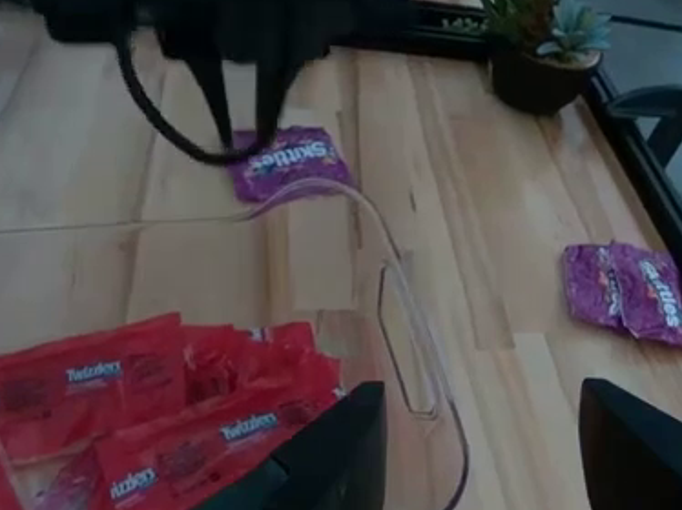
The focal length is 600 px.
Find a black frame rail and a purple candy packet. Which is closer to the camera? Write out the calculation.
Black frame rail: at (670, 102), depth ≈ 55.9 cm
Purple candy packet: at (588, 279), depth ≈ 41.7 cm
Comparison: 41.7 < 55.9
Closer: purple candy packet
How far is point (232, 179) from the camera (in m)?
0.416
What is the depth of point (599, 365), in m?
0.381
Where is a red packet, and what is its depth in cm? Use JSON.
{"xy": [82, 385], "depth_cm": 28.2}
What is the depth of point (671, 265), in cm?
45.4
